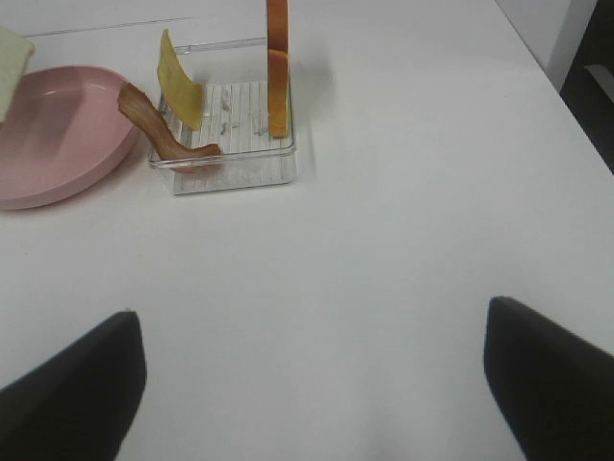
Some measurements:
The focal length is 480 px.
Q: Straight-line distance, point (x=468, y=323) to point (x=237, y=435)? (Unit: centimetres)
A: 18.2 cm.
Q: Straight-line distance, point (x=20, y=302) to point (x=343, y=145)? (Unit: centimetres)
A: 32.1 cm.
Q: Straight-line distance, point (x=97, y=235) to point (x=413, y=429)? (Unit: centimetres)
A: 31.2 cm.
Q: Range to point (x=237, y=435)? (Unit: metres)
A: 0.326 m.
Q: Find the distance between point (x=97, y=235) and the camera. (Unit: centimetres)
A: 44.1 cm.
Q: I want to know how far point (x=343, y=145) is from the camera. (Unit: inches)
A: 19.2 in.
